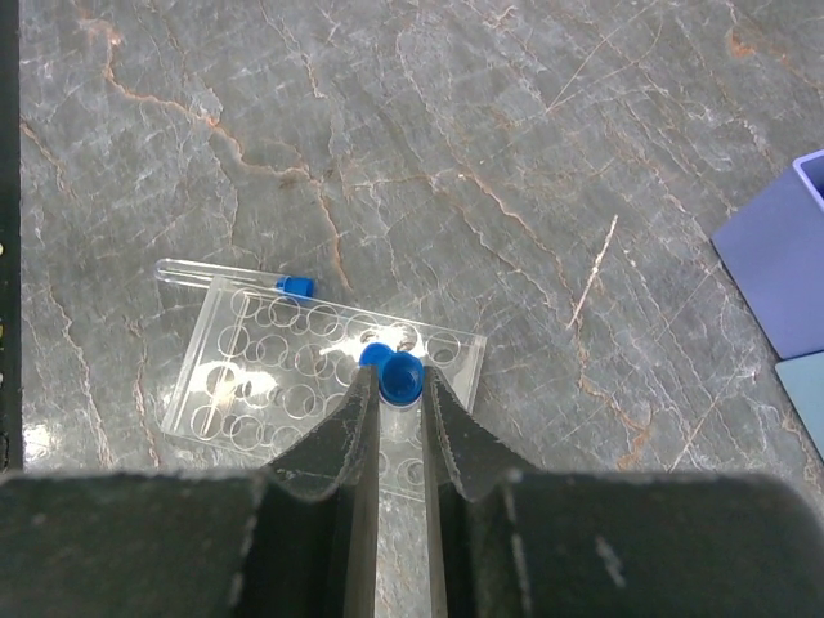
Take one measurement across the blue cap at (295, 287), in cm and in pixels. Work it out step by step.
Physical span ≈ 2.0 cm
Opposite edges: (276, 287), (313, 287)
Apparent span = 313 - 276 = 37 px
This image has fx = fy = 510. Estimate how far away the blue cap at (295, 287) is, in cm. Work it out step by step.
Distance from the camera = focal length · physical span / apparent span = 510 · 2.0 / 37 = 27.6 cm
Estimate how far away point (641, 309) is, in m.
0.258
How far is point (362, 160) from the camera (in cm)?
28.9
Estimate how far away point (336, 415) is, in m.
0.104
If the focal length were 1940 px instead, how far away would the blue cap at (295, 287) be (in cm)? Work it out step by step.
Distance from the camera = focal length · physical span / apparent span = 1940 · 2.0 / 37 = 104.9 cm
